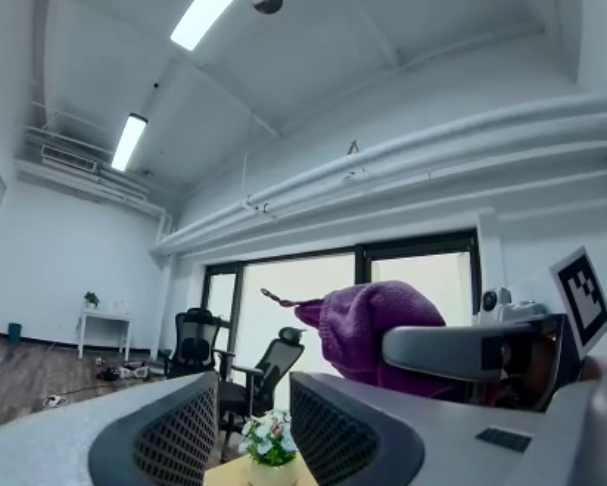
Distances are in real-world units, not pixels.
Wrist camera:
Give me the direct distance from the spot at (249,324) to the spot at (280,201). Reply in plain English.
Looks like 1.65 m.
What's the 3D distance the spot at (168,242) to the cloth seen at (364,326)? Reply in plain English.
Looks like 3.53 m.
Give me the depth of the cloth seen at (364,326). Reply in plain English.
Maybe 0.13 m.
